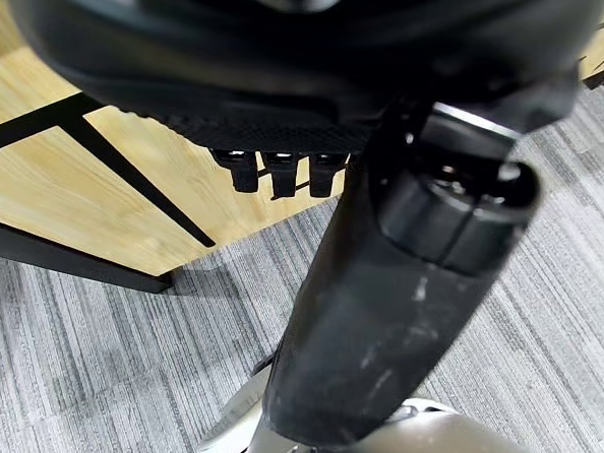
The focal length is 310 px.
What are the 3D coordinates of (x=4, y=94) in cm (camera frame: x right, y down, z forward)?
(-16.0, -7.1, 17.0)

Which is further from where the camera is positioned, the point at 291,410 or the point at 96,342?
the point at 96,342

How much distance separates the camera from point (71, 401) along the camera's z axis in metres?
0.55

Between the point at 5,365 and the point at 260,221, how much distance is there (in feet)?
1.79

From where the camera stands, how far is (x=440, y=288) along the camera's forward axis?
0.06m

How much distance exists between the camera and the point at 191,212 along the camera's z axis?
0.39 m

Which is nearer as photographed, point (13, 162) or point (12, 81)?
point (12, 81)

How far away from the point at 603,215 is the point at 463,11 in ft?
2.92

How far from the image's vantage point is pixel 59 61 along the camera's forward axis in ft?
0.19

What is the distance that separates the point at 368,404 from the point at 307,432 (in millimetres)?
25

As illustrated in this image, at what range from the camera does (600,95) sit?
29.96 inches

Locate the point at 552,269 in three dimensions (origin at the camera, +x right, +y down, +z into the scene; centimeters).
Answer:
(51.7, 8.9, 62.0)

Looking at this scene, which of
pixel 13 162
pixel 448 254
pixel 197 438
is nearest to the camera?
pixel 448 254

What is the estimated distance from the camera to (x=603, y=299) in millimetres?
599

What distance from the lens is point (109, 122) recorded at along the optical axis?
0.726 ft

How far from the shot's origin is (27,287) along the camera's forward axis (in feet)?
2.01

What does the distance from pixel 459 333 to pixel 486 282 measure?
15 millimetres

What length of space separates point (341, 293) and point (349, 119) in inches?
1.52

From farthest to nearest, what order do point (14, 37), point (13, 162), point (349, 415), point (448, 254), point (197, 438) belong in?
point (197, 438)
point (13, 162)
point (14, 37)
point (349, 415)
point (448, 254)

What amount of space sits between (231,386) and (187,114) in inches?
23.22

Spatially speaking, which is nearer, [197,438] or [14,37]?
[14,37]

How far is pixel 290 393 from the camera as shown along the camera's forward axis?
0.09 m

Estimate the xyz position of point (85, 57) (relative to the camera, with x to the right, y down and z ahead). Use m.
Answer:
(-0.038, -0.030, 0.055)
